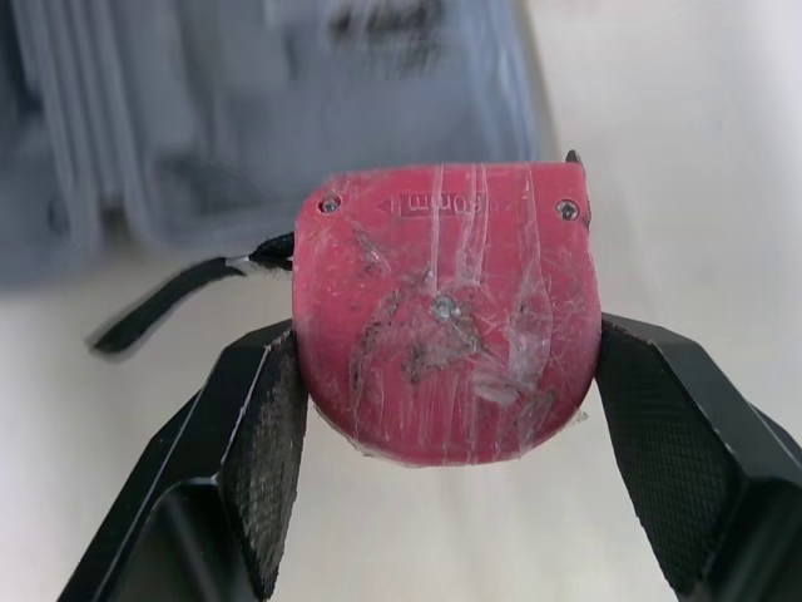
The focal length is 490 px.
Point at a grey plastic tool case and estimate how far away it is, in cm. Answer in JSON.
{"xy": [218, 90], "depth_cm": 14.5}
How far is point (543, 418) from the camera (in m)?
0.086
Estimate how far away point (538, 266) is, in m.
0.089
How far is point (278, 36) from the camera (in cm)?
15.0
